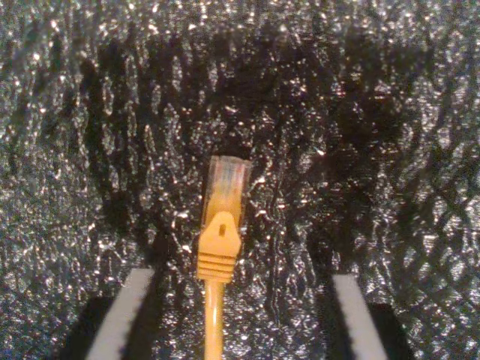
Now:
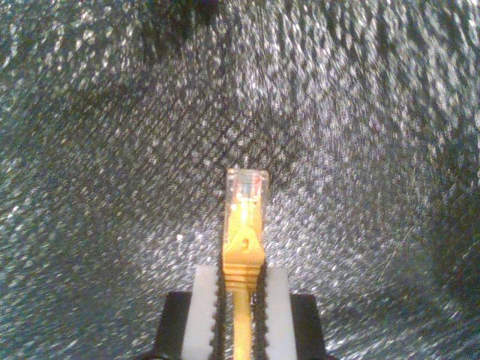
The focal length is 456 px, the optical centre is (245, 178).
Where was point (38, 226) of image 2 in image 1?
out of view
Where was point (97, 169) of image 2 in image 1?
out of view
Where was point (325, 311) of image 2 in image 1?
out of view
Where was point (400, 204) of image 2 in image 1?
out of view
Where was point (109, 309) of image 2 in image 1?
out of view
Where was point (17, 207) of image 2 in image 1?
out of view
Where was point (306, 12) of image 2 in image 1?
out of view
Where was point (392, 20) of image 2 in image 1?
out of view
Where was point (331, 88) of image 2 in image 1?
out of view
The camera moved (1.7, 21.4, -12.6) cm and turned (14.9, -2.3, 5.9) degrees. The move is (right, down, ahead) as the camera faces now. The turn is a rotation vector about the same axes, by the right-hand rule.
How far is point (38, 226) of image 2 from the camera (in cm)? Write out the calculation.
Match in image 1: out of view, so can't triangulate
Depth by eye ≈ 29.7 cm
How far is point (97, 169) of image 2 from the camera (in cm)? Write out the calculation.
Match in image 1: out of view, so can't triangulate
Depth by eye ≈ 29.1 cm
